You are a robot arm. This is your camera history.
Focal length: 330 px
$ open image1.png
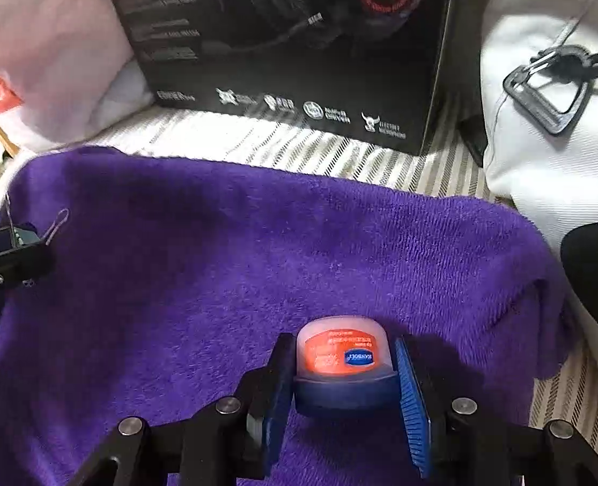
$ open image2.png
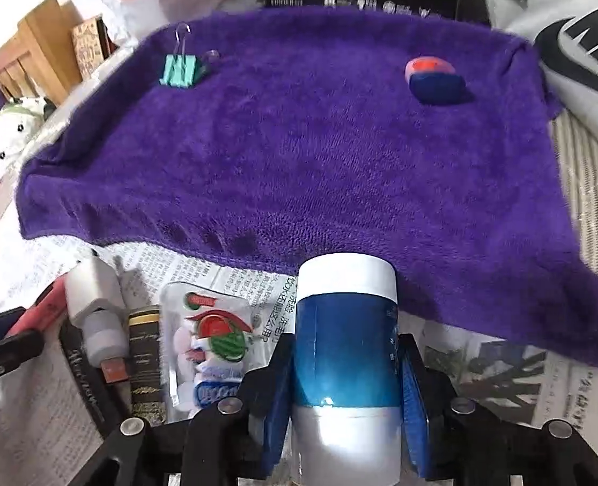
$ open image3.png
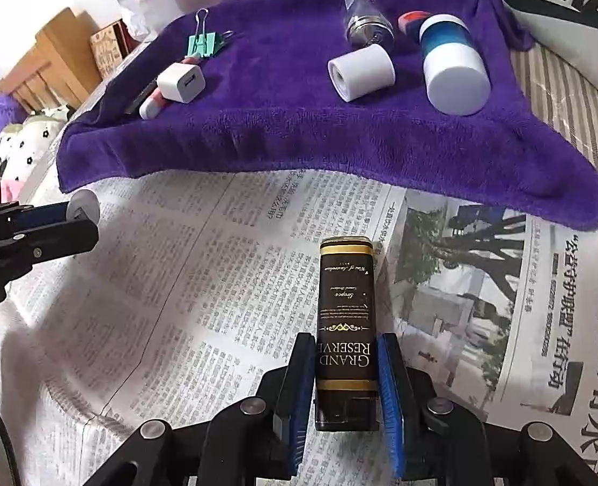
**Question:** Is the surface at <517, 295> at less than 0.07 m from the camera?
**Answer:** No

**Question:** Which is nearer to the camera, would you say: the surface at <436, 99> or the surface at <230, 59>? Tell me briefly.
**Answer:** The nearer one is the surface at <436, 99>.

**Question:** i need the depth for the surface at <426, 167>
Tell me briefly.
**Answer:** 0.135 m.

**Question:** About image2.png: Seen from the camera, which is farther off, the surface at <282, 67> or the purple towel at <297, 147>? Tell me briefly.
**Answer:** Probably the surface at <282, 67>.

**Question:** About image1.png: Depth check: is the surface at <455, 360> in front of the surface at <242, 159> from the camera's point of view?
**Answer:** Yes

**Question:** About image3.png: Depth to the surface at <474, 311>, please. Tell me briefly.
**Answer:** 0.114 m.

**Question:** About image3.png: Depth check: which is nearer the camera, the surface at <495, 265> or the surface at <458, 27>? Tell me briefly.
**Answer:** The closer one is the surface at <495, 265>.

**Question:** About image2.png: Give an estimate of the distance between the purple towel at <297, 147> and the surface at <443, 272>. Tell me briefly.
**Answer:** ~0.112 m

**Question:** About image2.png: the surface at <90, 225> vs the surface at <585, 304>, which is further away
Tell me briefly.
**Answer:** The surface at <90, 225> is the more distant one.

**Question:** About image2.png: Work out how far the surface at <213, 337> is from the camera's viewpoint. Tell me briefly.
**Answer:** I'd say 0.108 m.

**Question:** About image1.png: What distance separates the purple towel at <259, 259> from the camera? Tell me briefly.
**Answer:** The depth is 0.146 m.

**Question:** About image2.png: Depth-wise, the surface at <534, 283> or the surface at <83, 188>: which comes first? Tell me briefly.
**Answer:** The surface at <534, 283>, by the look of it.

